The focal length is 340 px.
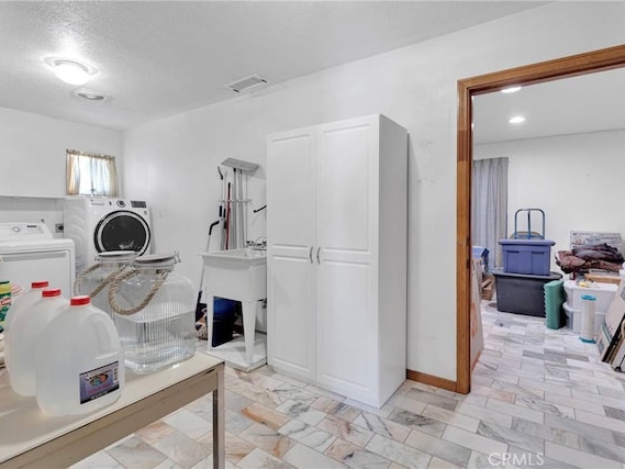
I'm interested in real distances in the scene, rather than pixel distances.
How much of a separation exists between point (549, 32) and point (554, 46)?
0.30 ft

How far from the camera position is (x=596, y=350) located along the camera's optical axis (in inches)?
122

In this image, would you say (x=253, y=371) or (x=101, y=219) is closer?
(x=253, y=371)

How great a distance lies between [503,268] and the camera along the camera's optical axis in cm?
443

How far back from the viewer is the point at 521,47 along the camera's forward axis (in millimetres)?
2165

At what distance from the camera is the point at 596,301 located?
3352mm

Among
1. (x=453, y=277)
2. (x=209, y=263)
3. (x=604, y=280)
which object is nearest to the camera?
(x=453, y=277)

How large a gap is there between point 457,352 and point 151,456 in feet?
6.52

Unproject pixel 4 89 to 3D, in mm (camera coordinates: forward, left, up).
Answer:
(3213, 3019, 1421)

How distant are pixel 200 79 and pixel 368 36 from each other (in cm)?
159

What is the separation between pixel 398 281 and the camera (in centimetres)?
241

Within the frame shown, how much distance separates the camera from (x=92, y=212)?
12.5 ft

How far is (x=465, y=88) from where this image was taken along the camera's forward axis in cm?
231

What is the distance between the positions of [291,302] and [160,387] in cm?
169

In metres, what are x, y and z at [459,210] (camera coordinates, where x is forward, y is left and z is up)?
(2.35, -1.01, 0.17)

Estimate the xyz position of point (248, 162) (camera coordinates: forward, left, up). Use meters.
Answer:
(3.44, 0.66, 0.74)

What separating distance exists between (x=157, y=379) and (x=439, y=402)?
6.50 ft

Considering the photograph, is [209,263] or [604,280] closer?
[209,263]

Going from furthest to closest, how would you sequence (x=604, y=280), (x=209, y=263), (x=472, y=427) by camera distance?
1. (x=604, y=280)
2. (x=209, y=263)
3. (x=472, y=427)

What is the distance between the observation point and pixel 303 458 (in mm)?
1724

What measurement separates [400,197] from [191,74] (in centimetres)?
213

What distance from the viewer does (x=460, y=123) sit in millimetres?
2323

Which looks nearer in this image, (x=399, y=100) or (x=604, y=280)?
(x=399, y=100)
